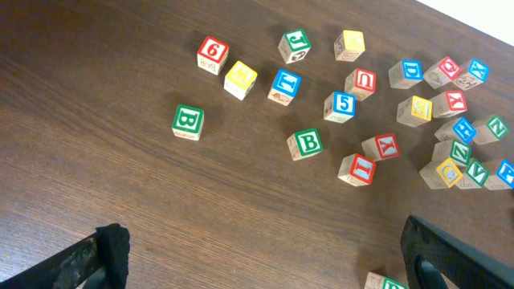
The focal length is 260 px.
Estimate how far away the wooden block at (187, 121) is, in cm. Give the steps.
Actual size ≈ 3.3 cm
Opposite edges: (174, 119), (202, 125)
Apparent size = √((202 - 174)² + (125 - 119)²) = 29 px
Distance = focal length · actual size / apparent size = 260 · 3.3 / 29 = 29.6 cm
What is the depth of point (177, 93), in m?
0.34
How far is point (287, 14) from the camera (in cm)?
39.7
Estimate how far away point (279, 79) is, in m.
0.33
